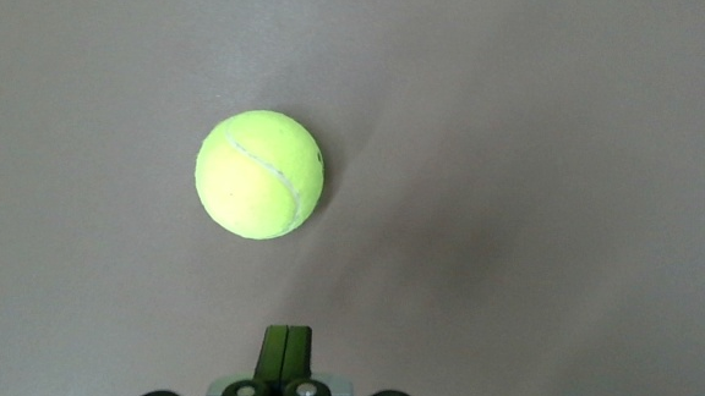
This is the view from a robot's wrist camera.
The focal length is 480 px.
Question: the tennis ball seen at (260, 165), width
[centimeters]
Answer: Probably around 6.4 cm.

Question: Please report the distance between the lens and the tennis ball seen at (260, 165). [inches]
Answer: Somewhere near 8.8 in.

